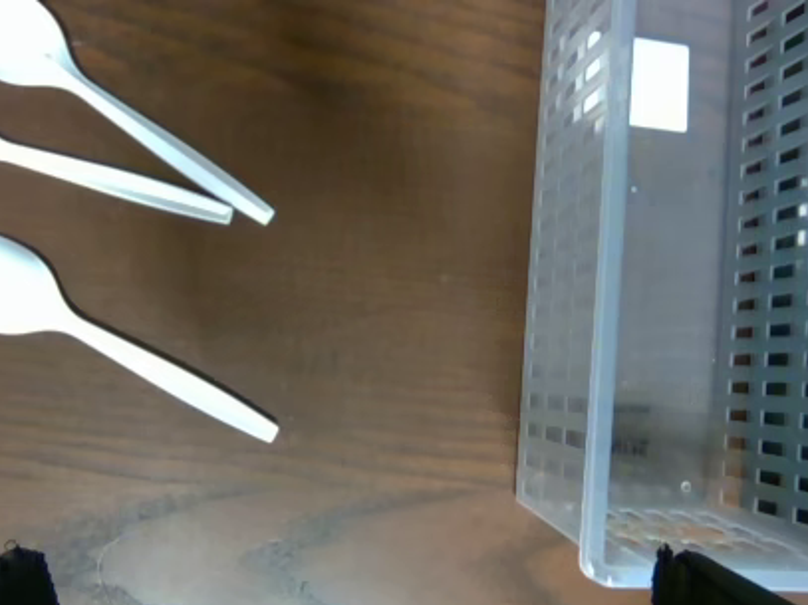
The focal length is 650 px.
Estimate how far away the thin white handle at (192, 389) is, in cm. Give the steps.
Actual size ≈ 9.9 cm
Endpoints: (72, 324), (274, 434)
Size in the image = √((274 − 72)² + (434 − 324)²) = 230 px
Distance = focal length × actual size ÷ size in the image = 650 × 9.9 ÷ 230 = 28.0 cm
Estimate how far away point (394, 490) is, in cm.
29.7
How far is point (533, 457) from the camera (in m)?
0.292
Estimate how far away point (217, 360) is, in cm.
28.5
